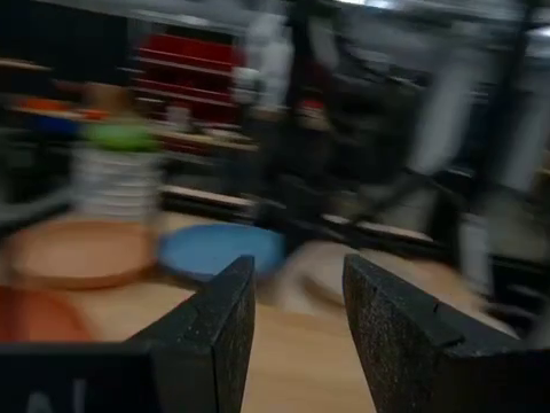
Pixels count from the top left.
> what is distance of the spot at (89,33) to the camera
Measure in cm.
328.6 cm
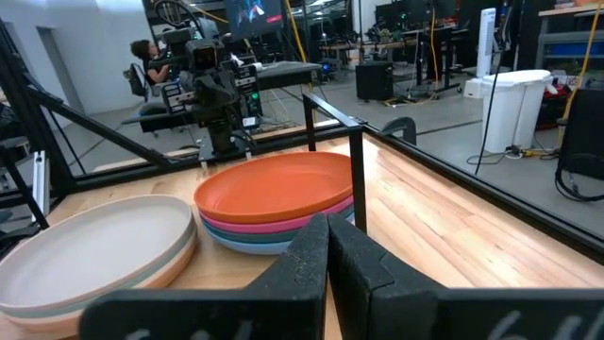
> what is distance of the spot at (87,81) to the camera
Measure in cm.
449.9 cm
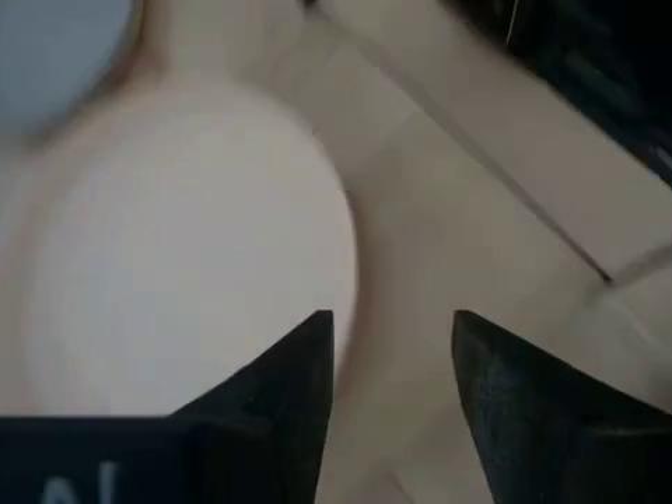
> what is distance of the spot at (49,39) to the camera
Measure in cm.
35.3 cm
